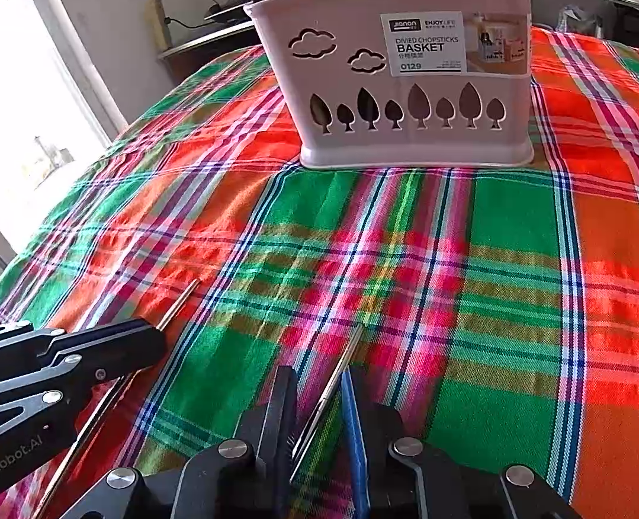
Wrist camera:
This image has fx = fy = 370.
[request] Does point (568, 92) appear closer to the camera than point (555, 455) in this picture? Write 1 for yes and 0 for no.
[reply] 0
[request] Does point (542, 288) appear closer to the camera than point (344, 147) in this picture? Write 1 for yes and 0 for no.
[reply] 1
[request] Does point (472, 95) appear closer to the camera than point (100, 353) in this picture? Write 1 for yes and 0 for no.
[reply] 0
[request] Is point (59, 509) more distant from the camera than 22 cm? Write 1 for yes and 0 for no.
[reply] 0
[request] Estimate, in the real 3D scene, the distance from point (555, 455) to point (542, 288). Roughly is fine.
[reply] roughly 7 cm
